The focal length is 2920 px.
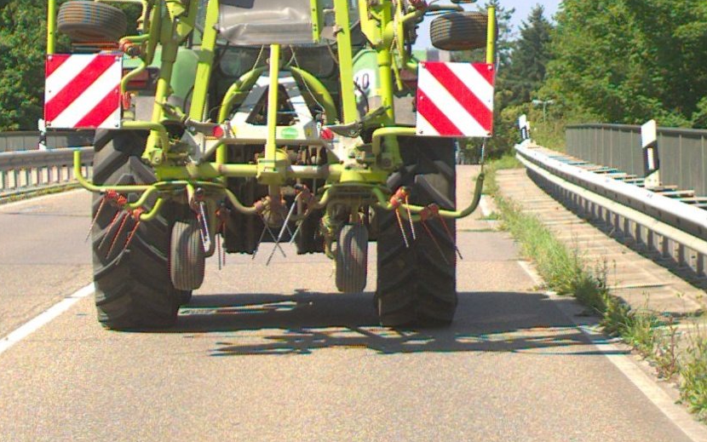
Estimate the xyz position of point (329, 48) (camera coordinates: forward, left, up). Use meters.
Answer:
(18.24, 0.15, 1.08)

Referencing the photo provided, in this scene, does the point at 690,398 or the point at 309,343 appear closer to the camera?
the point at 690,398

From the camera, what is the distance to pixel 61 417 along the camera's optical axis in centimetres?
1316

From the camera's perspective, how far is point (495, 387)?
47.9ft

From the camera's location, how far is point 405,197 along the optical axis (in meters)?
16.2

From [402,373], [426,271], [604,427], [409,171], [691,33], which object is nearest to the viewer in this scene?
[604,427]

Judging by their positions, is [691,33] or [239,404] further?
[691,33]

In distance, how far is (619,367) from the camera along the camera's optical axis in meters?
15.6

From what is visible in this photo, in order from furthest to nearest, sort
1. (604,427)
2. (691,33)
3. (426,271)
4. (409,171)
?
(691,33), (426,271), (409,171), (604,427)

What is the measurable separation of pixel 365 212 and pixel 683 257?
627cm

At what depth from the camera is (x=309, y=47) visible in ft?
59.3

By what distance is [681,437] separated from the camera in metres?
12.6

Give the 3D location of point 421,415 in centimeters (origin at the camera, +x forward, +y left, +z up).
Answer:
(1337, -31, -88)

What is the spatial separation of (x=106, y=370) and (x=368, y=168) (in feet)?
6.58

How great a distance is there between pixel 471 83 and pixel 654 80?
45.9 m

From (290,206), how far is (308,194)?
168 centimetres

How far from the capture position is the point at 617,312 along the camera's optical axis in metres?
19.4

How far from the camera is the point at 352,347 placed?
16681 millimetres

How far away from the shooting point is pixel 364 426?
509 inches

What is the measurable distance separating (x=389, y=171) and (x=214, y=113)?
1040 millimetres

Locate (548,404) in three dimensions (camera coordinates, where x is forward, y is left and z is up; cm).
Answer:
(1378, -92, -86)

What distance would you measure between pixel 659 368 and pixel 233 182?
2649mm

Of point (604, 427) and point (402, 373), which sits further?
point (402, 373)
